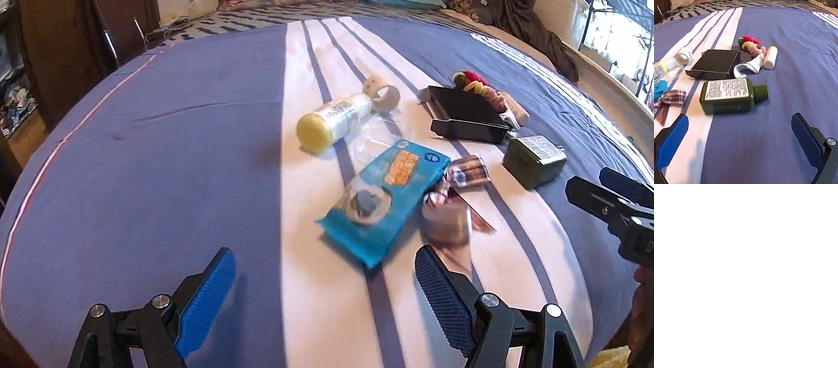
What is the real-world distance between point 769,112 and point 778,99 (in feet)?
0.087

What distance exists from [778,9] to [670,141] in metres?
0.768

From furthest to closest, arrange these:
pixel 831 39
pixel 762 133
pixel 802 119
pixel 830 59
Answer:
1. pixel 831 39
2. pixel 830 59
3. pixel 762 133
4. pixel 802 119

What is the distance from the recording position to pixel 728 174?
0.360 feet

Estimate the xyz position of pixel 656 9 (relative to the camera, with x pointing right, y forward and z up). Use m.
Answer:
(-1.238, 1.187, 1.117)

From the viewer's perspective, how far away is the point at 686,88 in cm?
20.2

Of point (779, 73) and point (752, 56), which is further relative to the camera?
point (752, 56)

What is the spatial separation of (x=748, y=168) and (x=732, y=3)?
4.103 feet

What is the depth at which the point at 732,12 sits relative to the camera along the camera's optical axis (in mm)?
600

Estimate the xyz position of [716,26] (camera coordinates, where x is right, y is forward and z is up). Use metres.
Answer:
(-0.111, 0.438, 0.250)

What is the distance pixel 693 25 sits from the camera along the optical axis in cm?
50.7

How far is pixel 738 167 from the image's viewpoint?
11.4 cm

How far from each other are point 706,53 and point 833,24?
0.640 m

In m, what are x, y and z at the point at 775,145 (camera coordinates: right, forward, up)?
(0.032, 0.128, -0.057)

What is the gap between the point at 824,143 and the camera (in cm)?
6.8

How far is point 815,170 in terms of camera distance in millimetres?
102

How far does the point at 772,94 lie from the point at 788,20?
427mm

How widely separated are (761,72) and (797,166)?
0.520 feet

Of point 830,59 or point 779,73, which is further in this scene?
point 830,59

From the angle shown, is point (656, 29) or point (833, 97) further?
point (656, 29)

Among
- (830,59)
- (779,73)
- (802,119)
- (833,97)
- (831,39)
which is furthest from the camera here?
(831,39)

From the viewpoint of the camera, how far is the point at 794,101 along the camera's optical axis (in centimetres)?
16.5

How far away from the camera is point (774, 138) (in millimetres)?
133
